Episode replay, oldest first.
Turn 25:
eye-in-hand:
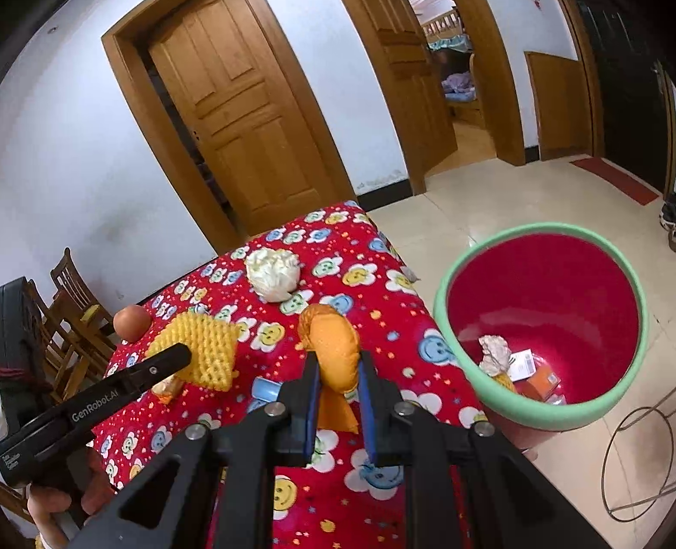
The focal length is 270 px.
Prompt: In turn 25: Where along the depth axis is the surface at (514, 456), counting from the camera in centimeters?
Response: 4.7 centimeters

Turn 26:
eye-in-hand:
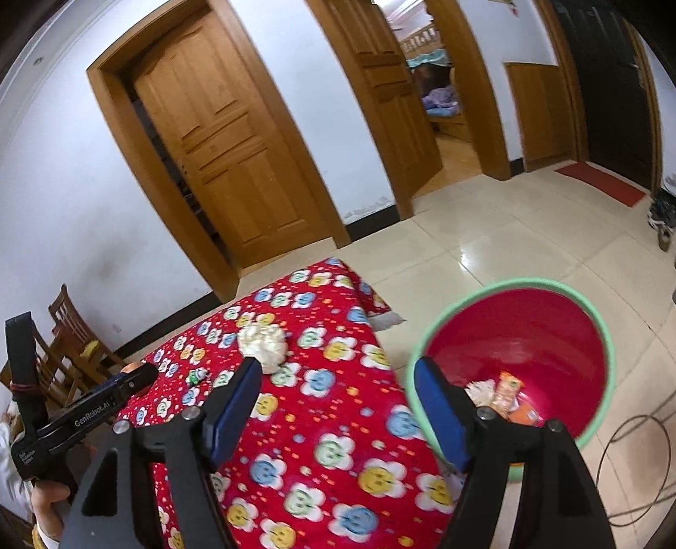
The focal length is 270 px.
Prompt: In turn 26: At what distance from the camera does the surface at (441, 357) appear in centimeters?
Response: 32.2 centimeters

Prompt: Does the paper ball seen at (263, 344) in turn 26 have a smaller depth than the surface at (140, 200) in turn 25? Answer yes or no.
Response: yes

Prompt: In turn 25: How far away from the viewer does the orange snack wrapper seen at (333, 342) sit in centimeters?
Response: 11.9 centimeters

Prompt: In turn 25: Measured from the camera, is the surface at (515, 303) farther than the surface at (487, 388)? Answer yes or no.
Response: yes

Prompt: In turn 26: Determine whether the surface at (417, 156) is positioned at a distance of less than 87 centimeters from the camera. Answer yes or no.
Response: no

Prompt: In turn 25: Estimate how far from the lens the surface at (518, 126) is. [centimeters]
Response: 132.2 centimeters

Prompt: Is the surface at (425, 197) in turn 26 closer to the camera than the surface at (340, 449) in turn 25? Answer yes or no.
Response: no

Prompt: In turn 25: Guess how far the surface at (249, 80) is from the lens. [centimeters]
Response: 124.4 centimeters

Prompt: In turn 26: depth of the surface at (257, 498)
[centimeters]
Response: 17.7 centimeters

